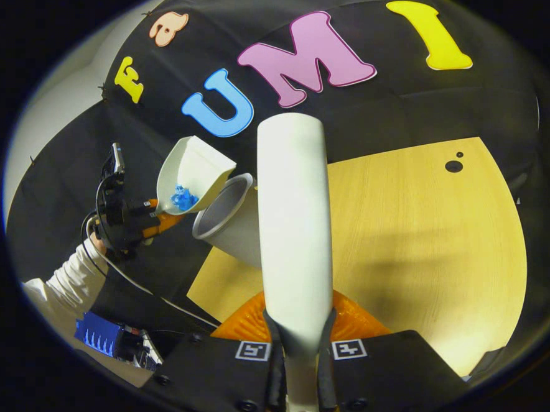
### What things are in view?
Colourful letters, a scoop holding something blue, a grey bin, a wooden table, grippers, a person's arm

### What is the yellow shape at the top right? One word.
Letter

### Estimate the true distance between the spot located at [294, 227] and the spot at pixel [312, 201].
Around 0.6 inches.

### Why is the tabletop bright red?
The tabletop isn't red; it's a light wood colour.

